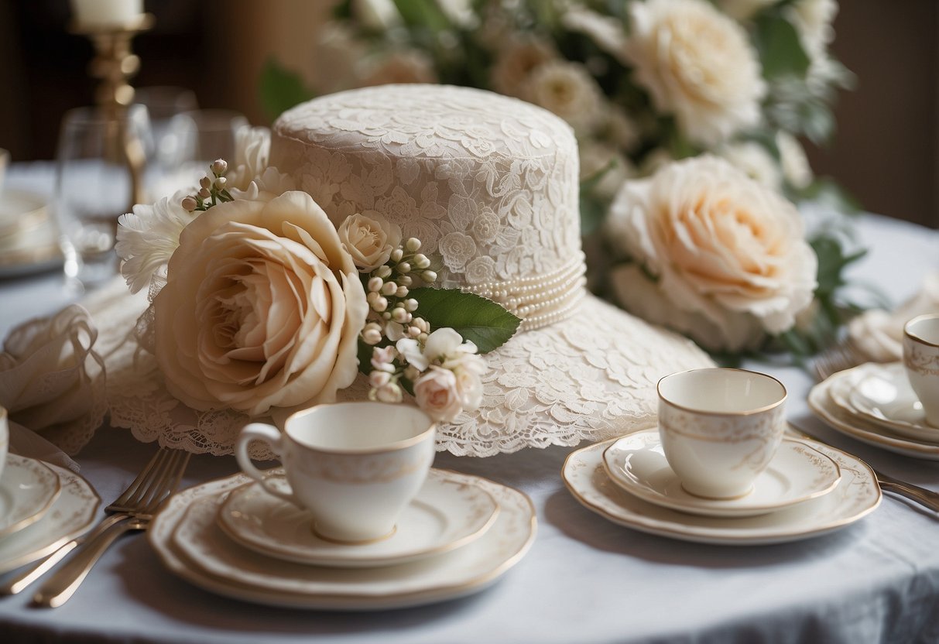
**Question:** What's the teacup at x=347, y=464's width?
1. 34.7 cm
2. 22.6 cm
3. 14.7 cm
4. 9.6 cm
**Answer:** 4.

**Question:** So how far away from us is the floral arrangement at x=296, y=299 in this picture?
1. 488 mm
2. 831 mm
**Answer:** 2.

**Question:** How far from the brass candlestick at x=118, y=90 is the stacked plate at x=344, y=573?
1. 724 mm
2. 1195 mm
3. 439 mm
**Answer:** 1.

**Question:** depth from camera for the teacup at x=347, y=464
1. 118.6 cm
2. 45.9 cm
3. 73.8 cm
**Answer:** 3.

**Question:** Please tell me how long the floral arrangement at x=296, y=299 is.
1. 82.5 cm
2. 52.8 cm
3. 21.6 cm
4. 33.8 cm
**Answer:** 3.

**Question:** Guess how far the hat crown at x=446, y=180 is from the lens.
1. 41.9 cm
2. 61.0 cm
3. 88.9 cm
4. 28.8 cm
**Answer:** 3.

